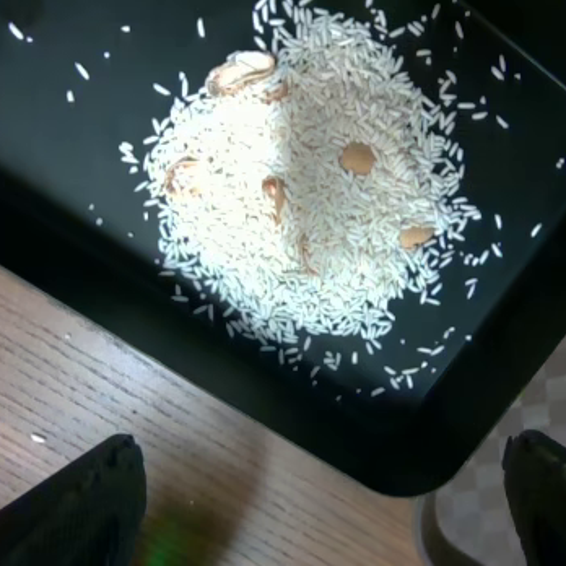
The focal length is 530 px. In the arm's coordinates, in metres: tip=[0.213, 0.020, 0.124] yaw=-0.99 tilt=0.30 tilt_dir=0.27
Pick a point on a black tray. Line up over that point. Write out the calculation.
Black tray: at (18, 142)
Going straight down, the gripper lands at: (290, 299)
Gap right in the picture ≈ -0.107 m
Gap up in the picture ≈ 0.064 m
Picture right, in the arm's axes = (cos(yaw), sin(yaw)) = (cos(-0.99), sin(-0.99)) = (0.549, -0.836)
Picture up, in the arm's axes = (-sin(yaw), cos(yaw)) = (0.836, 0.549)
Move = gap right * picture right + gap up * picture up = -0.107 * (0.549, -0.836) + 0.064 * (0.836, 0.549) = (-0.005, 0.125) m
Goal = tip + move = (0.213, 0.020) + (-0.005, 0.125) = (0.208, 0.145) m
Length of the move = sqrt((-0.005)^2 + 0.125^2) = 0.125 m
Lined up already (within 0.02 m)? 0.125 >= 0.02, so no
